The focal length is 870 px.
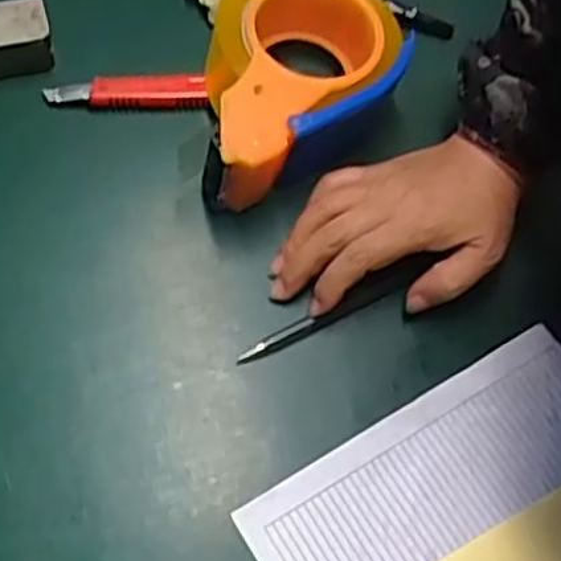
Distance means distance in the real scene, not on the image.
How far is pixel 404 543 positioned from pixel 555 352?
0.456 ft

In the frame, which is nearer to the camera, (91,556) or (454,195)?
(91,556)

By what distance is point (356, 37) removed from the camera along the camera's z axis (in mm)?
560

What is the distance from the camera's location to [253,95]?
47.1 centimetres

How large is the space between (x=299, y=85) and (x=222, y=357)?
15.5 cm

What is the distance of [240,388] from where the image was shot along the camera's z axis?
0.467 m

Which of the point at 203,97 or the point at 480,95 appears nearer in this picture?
the point at 480,95

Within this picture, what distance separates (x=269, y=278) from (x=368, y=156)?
98 millimetres

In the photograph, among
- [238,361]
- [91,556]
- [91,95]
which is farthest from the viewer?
[91,95]

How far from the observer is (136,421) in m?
0.453

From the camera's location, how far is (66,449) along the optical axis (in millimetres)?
442

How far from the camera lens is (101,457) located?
44.1 centimetres

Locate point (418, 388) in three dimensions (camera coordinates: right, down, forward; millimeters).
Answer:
(75, 59, 476)

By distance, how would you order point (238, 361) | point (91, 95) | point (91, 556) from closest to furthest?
point (91, 556)
point (238, 361)
point (91, 95)

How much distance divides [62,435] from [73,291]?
0.281 feet

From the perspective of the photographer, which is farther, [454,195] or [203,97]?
[203,97]

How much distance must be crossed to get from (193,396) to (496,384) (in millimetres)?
166

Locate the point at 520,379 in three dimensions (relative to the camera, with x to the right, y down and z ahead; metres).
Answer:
(0.131, 0.054, 0.486)

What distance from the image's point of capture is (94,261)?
495mm

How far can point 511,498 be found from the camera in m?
0.460

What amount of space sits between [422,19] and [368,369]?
24.3cm

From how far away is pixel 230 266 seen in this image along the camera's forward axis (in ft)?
1.619

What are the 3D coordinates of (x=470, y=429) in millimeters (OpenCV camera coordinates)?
(102, 80, 473)
